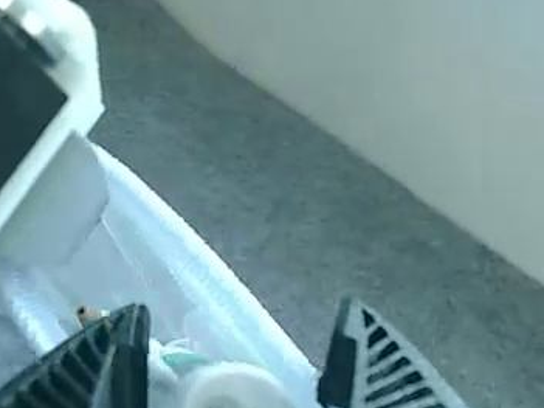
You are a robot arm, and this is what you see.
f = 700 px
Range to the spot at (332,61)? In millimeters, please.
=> 618 millimeters
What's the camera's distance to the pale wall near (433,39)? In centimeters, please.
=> 55.0 centimeters
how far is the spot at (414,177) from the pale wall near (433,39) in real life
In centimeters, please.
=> 11.2 centimeters
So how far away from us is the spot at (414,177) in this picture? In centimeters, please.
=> 59.1 centimeters
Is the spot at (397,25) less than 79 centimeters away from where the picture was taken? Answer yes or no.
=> yes
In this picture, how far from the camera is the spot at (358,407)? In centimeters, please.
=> 9.8 centimeters
